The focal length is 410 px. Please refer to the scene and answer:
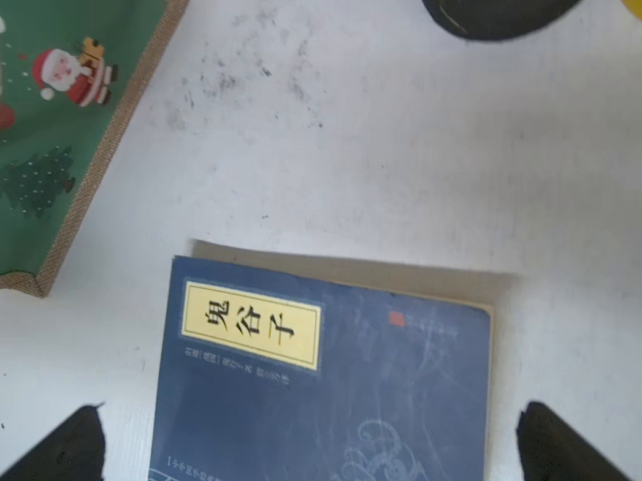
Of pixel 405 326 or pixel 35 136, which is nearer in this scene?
pixel 405 326

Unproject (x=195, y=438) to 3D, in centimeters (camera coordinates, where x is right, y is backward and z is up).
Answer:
(-7.3, -24.7, -10.5)

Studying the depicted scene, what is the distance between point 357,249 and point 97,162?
0.219 meters

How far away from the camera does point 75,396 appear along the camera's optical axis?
30.6 cm

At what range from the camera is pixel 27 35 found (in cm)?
23.2

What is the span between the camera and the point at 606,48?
0.190m

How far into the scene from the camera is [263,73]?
0.867 feet

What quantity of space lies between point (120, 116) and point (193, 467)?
0.232 metres

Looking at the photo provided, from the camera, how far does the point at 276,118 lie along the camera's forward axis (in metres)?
0.257

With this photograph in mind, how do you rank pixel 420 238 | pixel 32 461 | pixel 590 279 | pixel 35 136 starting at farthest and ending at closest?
pixel 35 136
pixel 420 238
pixel 590 279
pixel 32 461

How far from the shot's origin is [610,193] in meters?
0.188

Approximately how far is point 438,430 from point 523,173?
0.385 feet

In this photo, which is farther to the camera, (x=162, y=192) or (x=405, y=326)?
(x=162, y=192)

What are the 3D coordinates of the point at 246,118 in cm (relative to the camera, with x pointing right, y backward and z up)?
(-5.0, -26.6, 7.7)

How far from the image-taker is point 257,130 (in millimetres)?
262

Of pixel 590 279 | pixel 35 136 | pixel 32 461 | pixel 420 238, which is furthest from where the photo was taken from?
pixel 35 136

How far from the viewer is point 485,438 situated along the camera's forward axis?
189 mm

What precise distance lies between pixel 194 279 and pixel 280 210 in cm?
6.6

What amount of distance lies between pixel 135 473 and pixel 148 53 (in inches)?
10.77

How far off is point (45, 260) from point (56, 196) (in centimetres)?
5.1

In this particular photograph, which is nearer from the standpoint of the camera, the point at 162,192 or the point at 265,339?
the point at 265,339

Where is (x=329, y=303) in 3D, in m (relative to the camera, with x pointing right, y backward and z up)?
(0.004, -0.216, -0.029)

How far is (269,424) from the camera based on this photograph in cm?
22.7
